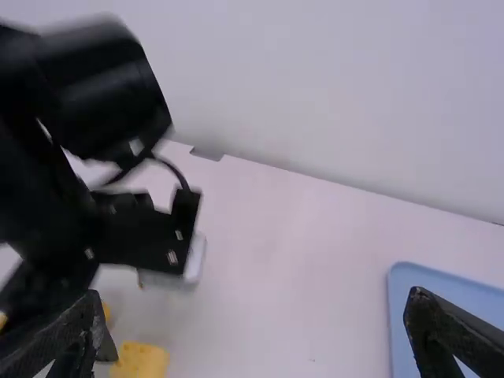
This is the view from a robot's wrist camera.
Question: What planar nudge makes the fingers point straight at the light yellow block at <140, 360>?
1. 11 cm to the right; 20 cm down
2. 11 cm to the right; 20 cm up
3. 11 cm to the left; 20 cm down
4. 11 cm to the left; 20 cm up
Answer: 3

Question: 5 cm forward along the gripper axis — would that still leave it short of the light yellow block at <140, 360>?
1. Yes
2. No
Answer: 1

